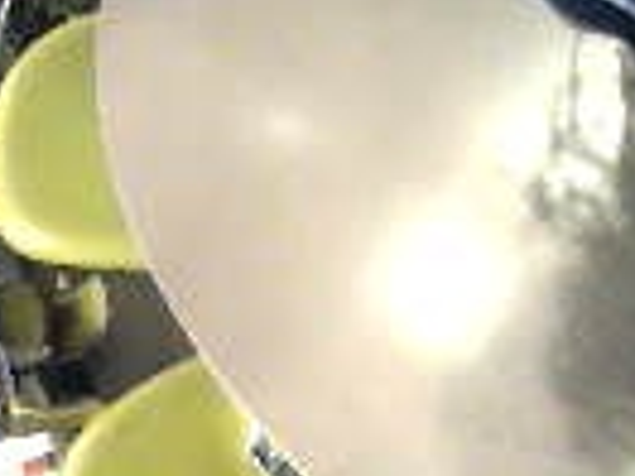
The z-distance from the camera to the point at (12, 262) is 383.6cm.
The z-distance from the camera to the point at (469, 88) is 10.8cm.
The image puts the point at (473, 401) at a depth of 9.9cm.
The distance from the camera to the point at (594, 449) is 7.3cm.
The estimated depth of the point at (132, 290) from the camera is 204.7cm.
